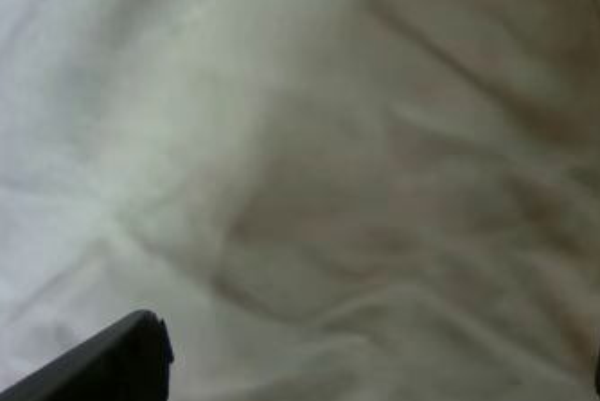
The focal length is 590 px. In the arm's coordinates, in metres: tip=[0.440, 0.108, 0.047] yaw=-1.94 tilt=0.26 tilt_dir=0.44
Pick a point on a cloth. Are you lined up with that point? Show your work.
Cloth: pixel (493, 175)
Where the gripper would land: (419, 232)
Error right in the image ≈ 0.016 m
Error up in the image ≈ 0.014 m
Image right, in the arm's axes = (cos(yaw), sin(yaw)) = (cos(-1.94), sin(-1.94)) = (-0.361, -0.933)
Image up, in the arm's axes = (-sin(yaw), cos(yaw)) = (0.933, -0.361)
Move = error right × image right + error up × image up = 0.016 × (-0.361, -0.933) + 0.014 × (0.933, -0.361) = (0.007, -0.020) m
Goal = tip + move = (0.440, 0.108) + (0.007, -0.020) = (0.447, 0.088) m
Distance to move = √(0.007² + (-0.020)²) = 0.021 m
Lined up (within 0.02 m)? 0.021 ≥ 0.02, so no
